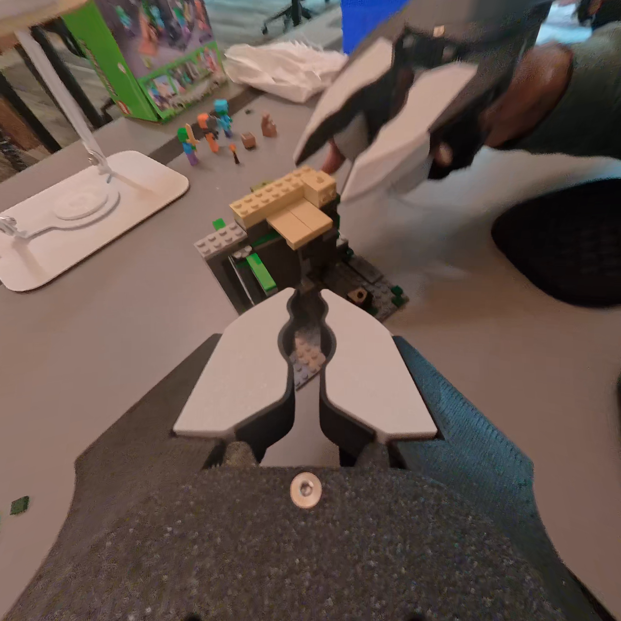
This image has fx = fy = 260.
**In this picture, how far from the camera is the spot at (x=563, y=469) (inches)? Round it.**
Around 7 inches.

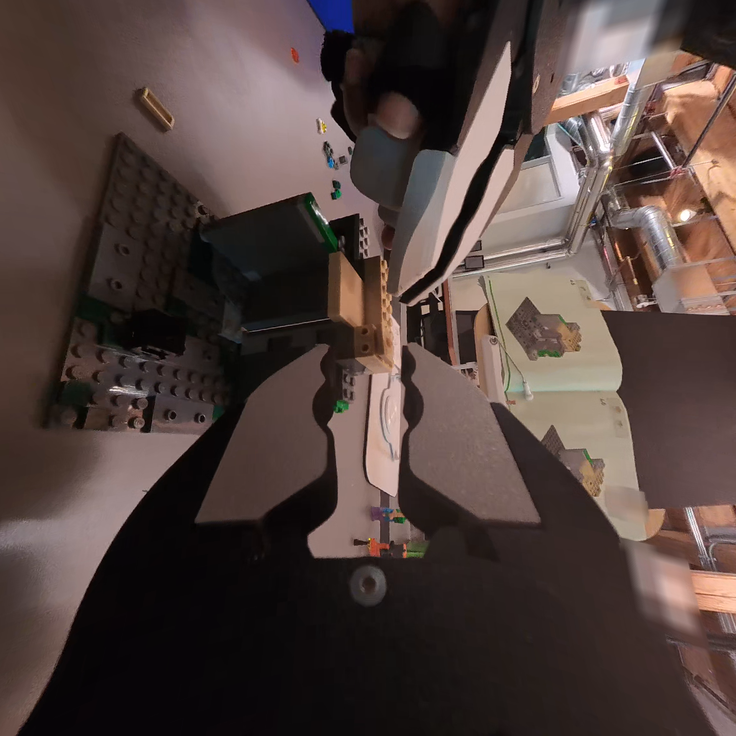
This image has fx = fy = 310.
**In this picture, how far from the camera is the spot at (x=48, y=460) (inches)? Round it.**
Around 4 inches.

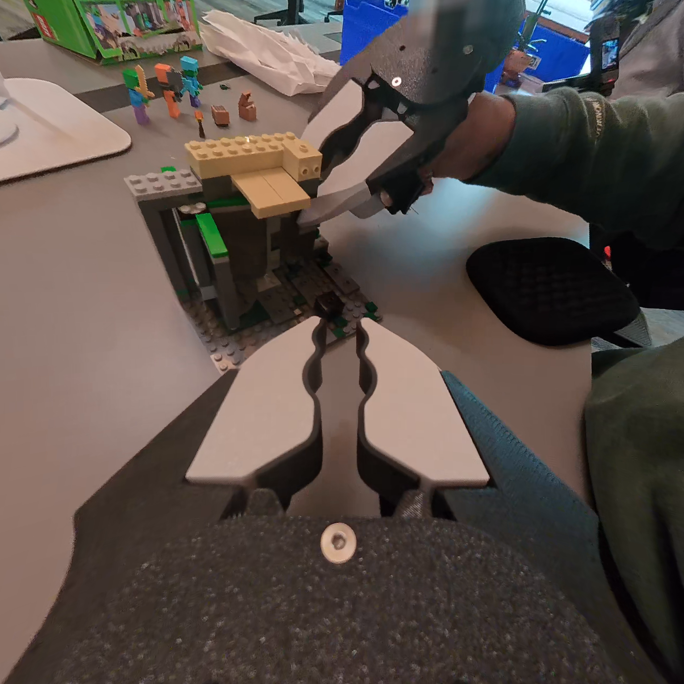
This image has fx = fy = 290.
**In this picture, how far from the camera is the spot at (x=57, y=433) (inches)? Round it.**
Around 6 inches.

